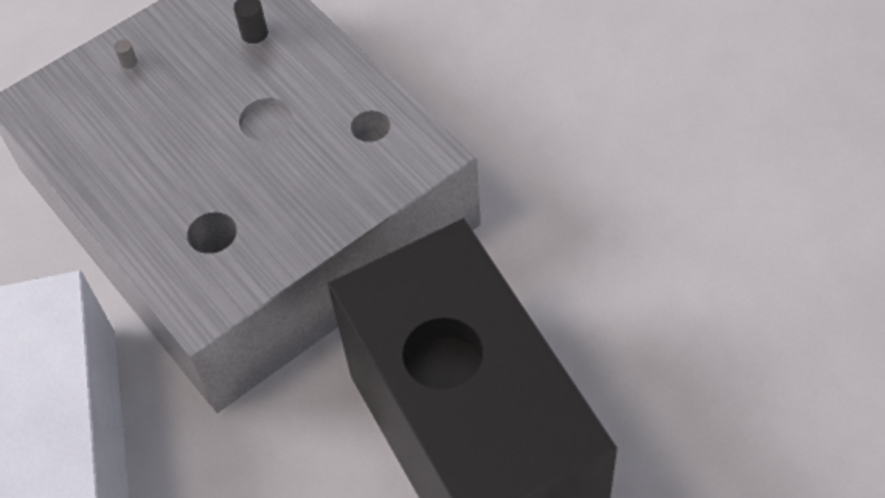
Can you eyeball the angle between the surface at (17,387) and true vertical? 90 deg
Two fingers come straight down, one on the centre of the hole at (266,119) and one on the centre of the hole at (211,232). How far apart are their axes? 4.4 centimeters
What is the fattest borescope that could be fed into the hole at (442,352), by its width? 2.1 centimeters
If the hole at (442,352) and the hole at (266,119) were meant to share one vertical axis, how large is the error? 11.1 centimeters
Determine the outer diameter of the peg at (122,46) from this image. 0.6 centimeters
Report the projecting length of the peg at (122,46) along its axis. 0.8 centimeters
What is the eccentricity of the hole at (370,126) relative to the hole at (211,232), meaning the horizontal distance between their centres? 6.0 centimeters
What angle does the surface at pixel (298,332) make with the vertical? 0 deg
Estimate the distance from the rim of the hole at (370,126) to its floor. 0.9 centimeters
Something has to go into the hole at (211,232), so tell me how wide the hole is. 1.5 centimeters
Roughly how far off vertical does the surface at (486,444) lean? 90 deg
